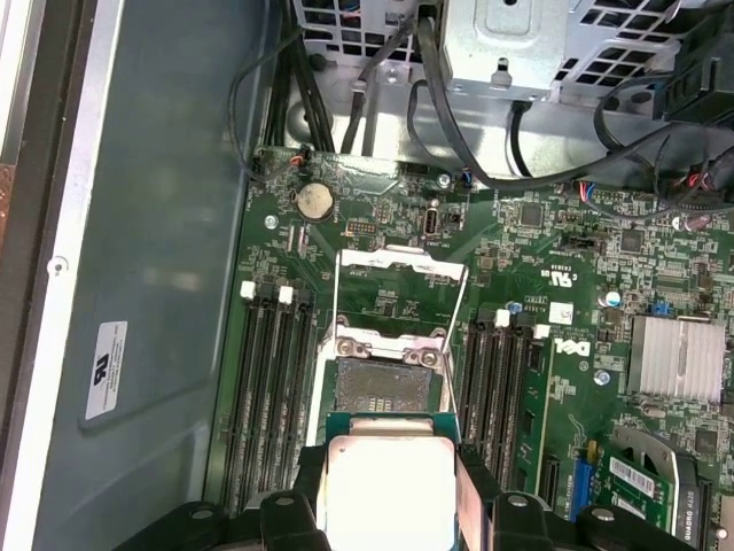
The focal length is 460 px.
From the look of it, the cpu located at (390,482) is 14.2 cm from the camera.
From the look of it, the empty socket located at (383,386) is 24.9 cm from the camera.
From the look of it, the spot at (623,427) is 22.1 cm from the camera.
